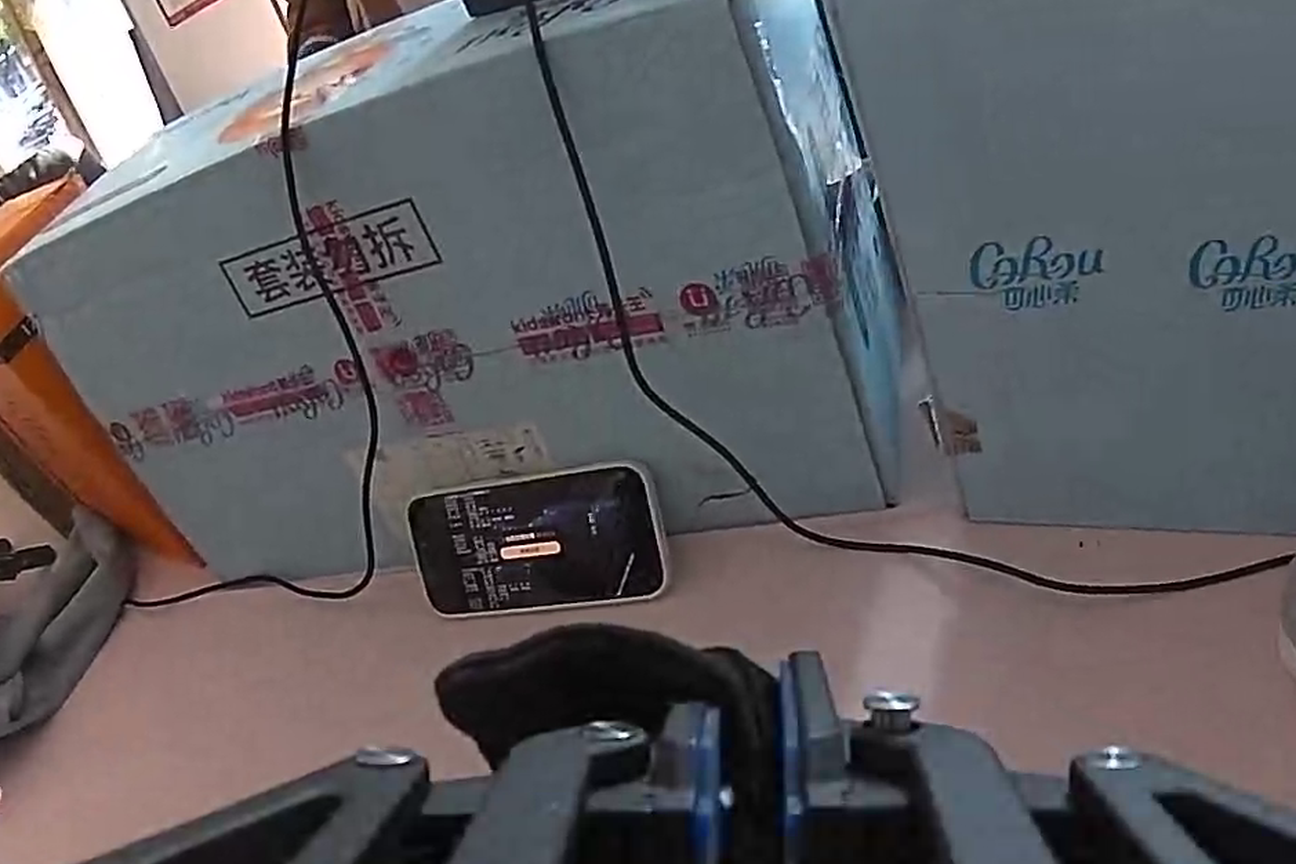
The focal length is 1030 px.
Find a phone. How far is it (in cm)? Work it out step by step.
Position in the image: (565, 536)
Edges: (528, 477), (547, 609)
Size in pixels = √((547 - 528)² + (609 - 477)²) = 133 px
Actual size ≈ 7.3 cm
Depth = focal length · actual size / size in pixels = 1030 · 7.3 / 133 = 56.5 cm
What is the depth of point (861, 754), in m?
0.10
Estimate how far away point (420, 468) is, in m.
0.55
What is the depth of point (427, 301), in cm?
47.8
